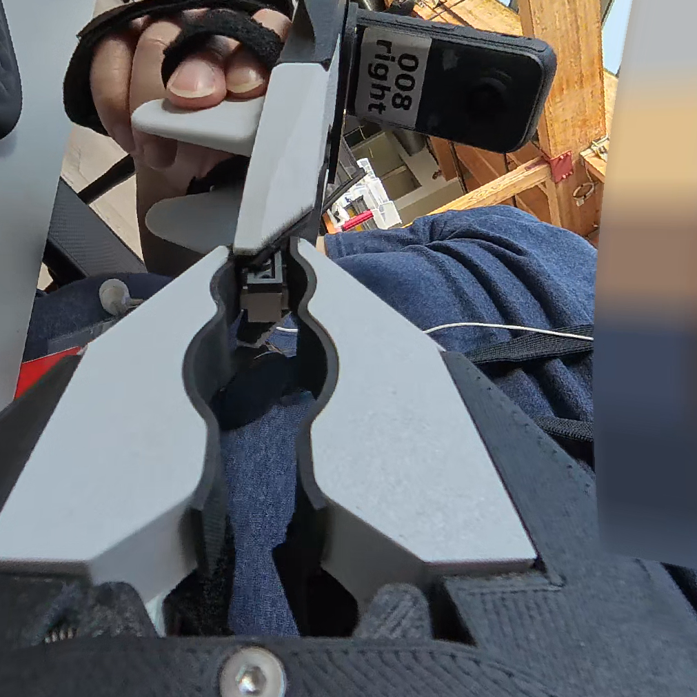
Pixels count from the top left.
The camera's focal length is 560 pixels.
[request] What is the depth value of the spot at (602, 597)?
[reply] 6.8 centimetres.
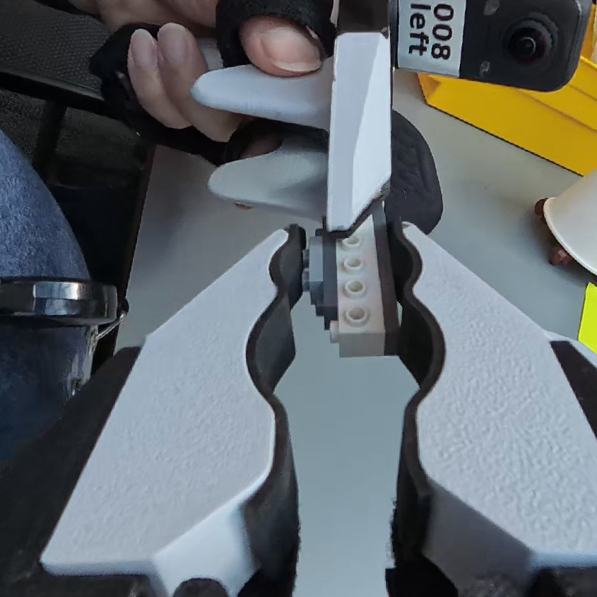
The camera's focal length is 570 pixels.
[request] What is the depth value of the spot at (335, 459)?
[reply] 24.6 centimetres.
